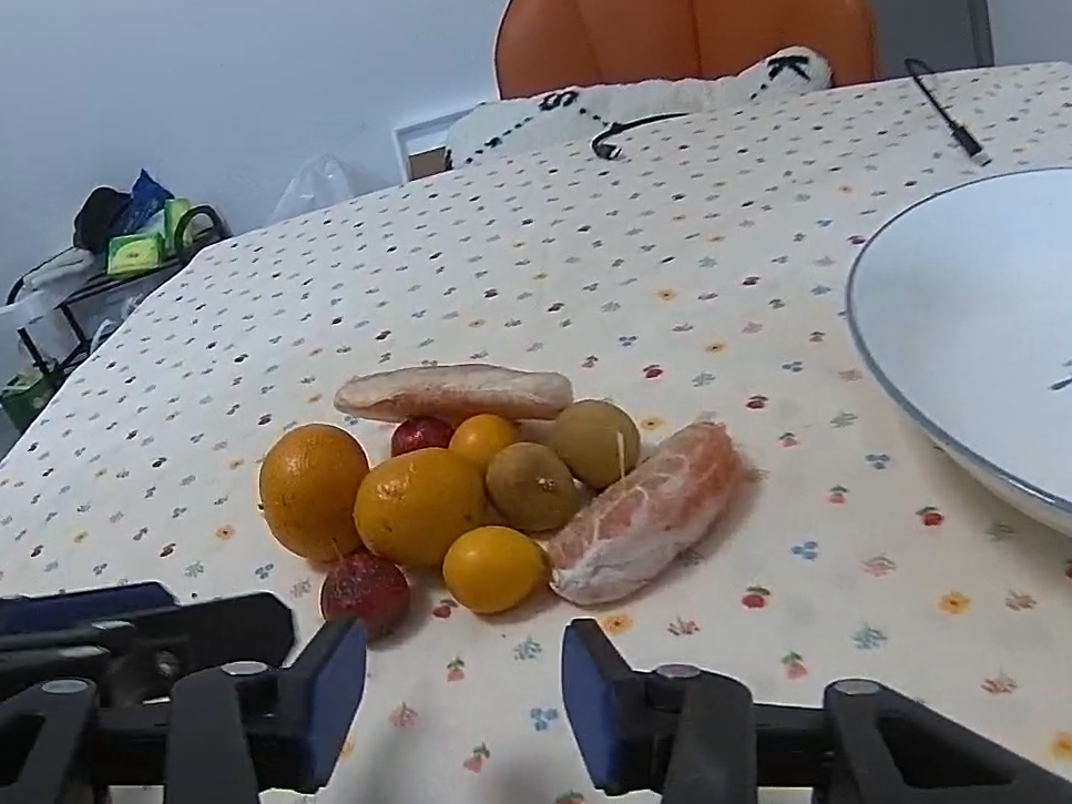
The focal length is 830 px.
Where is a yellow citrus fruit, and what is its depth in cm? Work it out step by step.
Position in the image: (312, 477)
Opposite edges: (303, 557), (319, 424)
Apparent size = √((319 - 303)² + (557 - 424)²) = 134 px
Real size ≈ 4.4 cm
Distance = focal length · real size / apparent size = 830 · 4.4 / 134 = 27.3 cm
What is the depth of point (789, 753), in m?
0.085
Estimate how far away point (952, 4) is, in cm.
139.5
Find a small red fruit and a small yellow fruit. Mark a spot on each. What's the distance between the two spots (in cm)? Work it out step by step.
Small red fruit: pixel (367, 587), depth ≈ 23.3 cm
Small yellow fruit: pixel (496, 567), depth ≈ 22.4 cm
Offset across the image ≈ 3.7 cm
Depth offset = 23.3 - 22.4 = 0.9 cm
Total distance = √(offset across the image² + depth offset²) = √(3.7² + 0.9²) = 3.8 cm
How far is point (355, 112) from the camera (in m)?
1.797
